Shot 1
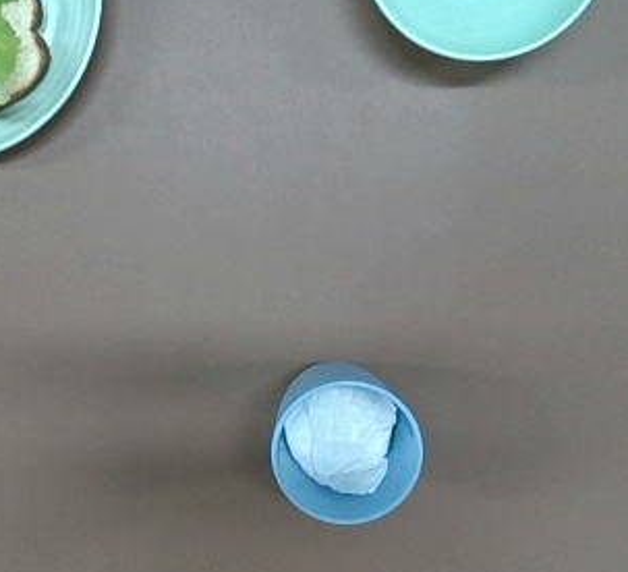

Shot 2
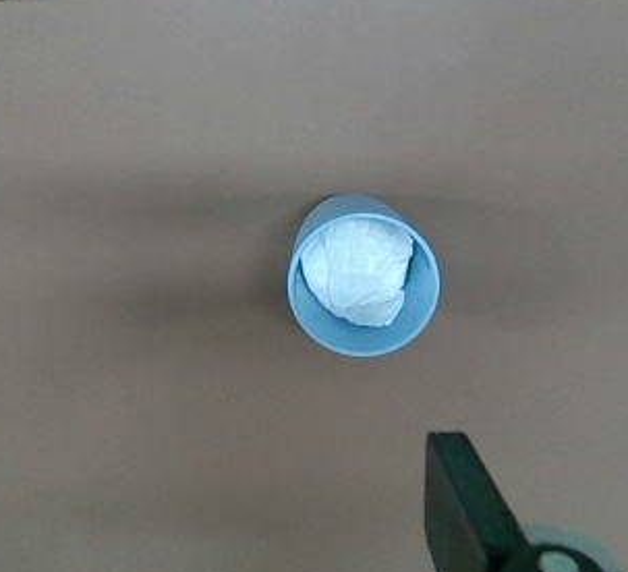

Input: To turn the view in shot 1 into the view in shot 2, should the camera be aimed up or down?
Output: down
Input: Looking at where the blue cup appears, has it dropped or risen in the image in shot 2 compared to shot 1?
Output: risen
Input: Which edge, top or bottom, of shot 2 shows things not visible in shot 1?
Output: bottom
